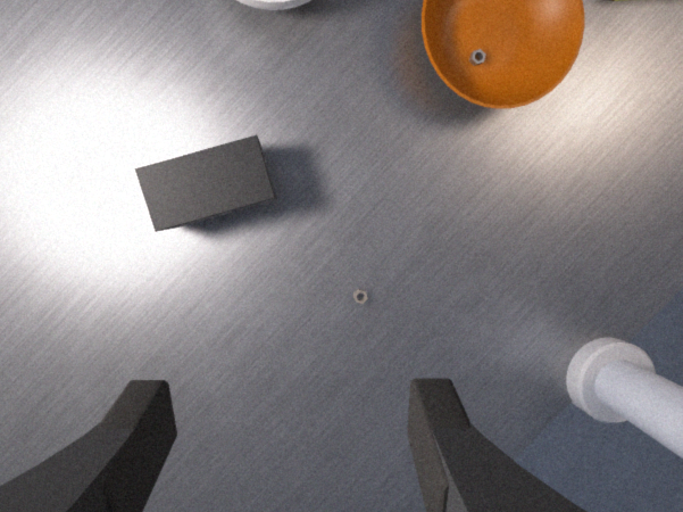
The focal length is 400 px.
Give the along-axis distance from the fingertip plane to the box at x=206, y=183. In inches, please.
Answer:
10.0 inches
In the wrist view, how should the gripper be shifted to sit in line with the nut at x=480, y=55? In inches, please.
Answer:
6.3 inches to the right and 4.6 inches up
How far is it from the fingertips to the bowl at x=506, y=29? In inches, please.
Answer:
17.4 inches
